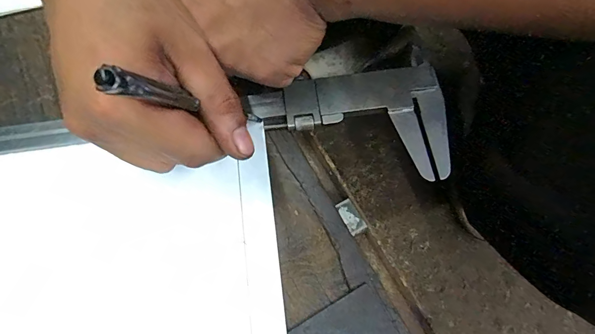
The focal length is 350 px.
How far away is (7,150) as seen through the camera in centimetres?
24.5

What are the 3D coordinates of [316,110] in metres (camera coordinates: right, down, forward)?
(0.014, -0.040, 0.247)

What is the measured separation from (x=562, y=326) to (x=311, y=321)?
46.5 centimetres

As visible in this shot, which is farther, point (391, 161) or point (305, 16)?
point (391, 161)

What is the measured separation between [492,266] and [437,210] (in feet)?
0.353

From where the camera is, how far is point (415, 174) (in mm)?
536

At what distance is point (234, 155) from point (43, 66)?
0.214m

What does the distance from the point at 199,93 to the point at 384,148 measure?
449 millimetres

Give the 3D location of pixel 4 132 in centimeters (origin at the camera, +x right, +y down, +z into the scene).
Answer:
(-21.2, -2.5, 25.0)

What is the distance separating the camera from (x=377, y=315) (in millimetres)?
203

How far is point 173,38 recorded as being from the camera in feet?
0.513

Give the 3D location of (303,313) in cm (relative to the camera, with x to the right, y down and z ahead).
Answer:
(0.3, 8.7, 20.5)

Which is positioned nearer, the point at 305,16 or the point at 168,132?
the point at 168,132

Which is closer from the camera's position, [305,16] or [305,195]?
[305,16]

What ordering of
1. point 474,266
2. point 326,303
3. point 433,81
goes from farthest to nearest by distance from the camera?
1. point 474,266
2. point 433,81
3. point 326,303

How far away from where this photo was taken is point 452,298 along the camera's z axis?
48.7 cm

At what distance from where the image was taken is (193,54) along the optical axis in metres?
0.161

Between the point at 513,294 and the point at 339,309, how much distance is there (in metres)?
0.405

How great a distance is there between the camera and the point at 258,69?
0.199 metres

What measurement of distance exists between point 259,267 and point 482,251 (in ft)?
1.376

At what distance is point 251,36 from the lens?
188mm

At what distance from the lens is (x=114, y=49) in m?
0.140

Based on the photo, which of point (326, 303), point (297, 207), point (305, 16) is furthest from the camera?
point (297, 207)
